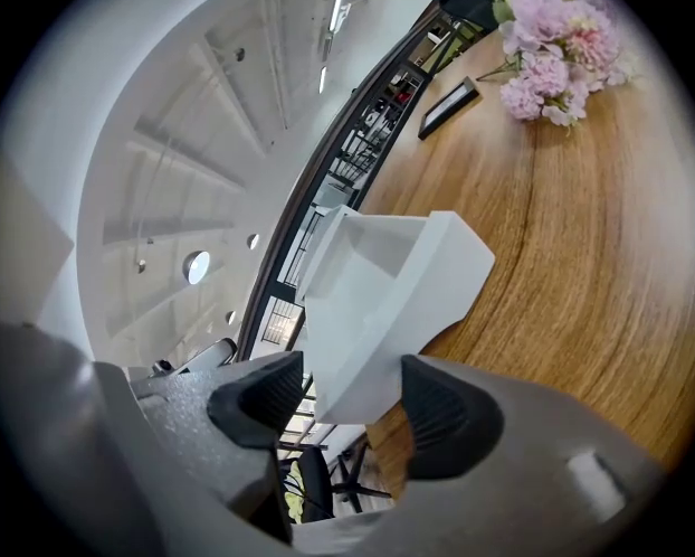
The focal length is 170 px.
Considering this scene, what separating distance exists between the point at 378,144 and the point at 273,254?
405.2 centimetres

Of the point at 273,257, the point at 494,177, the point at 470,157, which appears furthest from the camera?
the point at 273,257

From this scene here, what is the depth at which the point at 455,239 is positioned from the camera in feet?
0.281

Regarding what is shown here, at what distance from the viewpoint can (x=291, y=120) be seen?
13.813ft

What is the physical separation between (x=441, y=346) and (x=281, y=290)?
650mm

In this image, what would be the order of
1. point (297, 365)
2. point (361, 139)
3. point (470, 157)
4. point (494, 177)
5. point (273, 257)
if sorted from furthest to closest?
point (361, 139)
point (273, 257)
point (470, 157)
point (494, 177)
point (297, 365)

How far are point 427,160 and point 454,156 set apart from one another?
0.075 meters

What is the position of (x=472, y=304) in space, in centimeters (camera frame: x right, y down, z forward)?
(9.0, 1.9, 10.6)

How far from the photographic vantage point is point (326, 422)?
10.4 centimetres

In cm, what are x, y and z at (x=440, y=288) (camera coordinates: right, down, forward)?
(6.1, 0.6, 10.2)

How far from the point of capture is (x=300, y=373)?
88mm

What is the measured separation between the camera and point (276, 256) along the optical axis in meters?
0.605

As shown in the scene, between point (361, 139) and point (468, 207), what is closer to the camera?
point (468, 207)

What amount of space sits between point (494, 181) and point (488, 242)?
0.214 ft

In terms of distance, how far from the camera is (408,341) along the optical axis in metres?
0.099

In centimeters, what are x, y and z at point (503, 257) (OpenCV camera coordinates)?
(11.0, -1.4, 9.4)

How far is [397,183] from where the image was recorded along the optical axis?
0.319 m

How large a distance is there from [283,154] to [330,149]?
5.870 meters

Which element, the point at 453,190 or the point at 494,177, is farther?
the point at 453,190

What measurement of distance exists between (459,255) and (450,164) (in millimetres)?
180

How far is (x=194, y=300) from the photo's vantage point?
3.946 meters

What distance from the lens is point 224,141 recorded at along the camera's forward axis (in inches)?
105.34

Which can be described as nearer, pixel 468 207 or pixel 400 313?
pixel 400 313
